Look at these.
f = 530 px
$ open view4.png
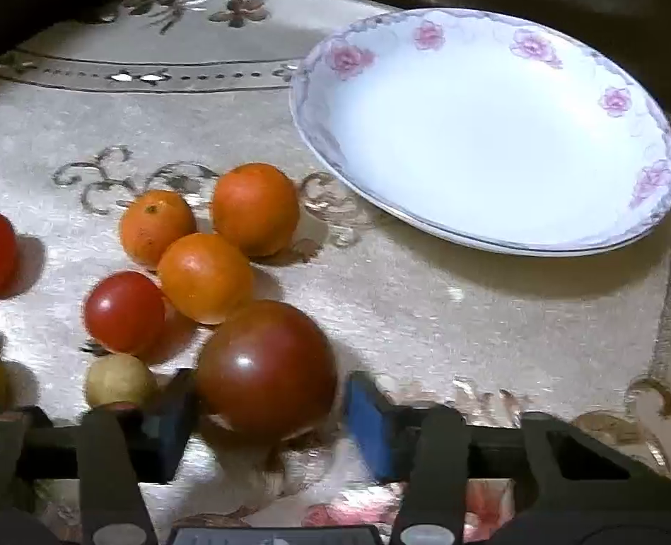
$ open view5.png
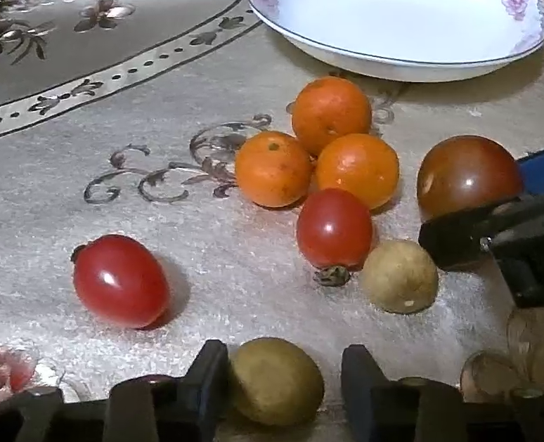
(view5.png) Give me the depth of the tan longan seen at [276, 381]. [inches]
5.4 inches.
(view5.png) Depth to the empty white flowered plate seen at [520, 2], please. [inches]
11.0 inches.
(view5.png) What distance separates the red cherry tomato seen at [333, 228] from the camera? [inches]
6.9 inches.
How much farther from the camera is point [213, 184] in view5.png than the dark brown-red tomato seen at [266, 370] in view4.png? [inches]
3.7 inches.
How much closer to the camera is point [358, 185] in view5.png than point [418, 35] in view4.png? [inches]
3.0 inches.
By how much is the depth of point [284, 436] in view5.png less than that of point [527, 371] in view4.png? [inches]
0.9 inches.
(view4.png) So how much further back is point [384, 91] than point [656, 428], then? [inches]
3.9 inches.
